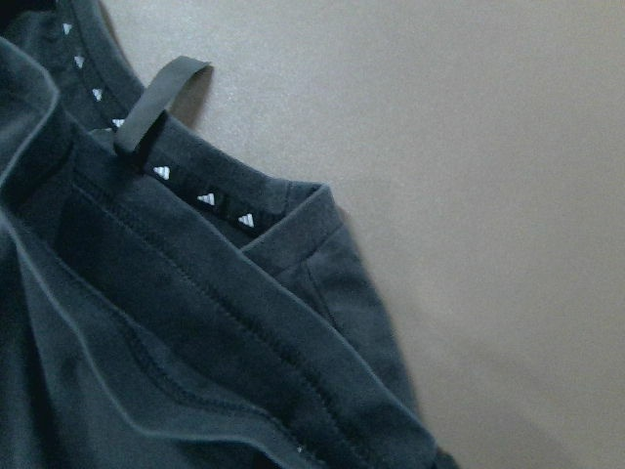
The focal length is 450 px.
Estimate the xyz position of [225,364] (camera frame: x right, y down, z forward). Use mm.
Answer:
(-30, 45, 155)

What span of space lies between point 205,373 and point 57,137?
0.314ft

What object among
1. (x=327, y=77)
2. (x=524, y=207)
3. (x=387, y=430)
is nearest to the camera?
(x=387, y=430)

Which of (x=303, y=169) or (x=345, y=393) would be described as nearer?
(x=345, y=393)

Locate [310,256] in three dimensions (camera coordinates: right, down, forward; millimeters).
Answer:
(-1, 8, 162)

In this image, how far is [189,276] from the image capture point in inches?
6.37

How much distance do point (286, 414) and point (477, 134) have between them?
0.12 metres

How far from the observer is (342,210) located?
0.565ft

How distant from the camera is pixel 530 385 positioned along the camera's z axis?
0.15m

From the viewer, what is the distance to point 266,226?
0.17m

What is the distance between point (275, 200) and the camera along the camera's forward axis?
6.64 inches

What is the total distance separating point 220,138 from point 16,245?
8.4 centimetres

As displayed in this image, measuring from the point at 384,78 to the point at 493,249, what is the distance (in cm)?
8.0

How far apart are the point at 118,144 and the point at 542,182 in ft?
0.53

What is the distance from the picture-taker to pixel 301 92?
186 mm

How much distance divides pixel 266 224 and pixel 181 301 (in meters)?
0.04

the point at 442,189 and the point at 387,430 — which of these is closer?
the point at 387,430

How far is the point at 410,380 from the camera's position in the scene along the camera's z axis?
15.5 cm

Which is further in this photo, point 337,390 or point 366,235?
point 366,235

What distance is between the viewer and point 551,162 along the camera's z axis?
6.46 inches

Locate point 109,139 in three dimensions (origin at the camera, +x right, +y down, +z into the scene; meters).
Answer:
(-0.084, -0.039, 0.185)

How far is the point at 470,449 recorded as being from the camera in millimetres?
147

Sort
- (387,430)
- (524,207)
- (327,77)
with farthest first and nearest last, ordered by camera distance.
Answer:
(327,77) → (524,207) → (387,430)
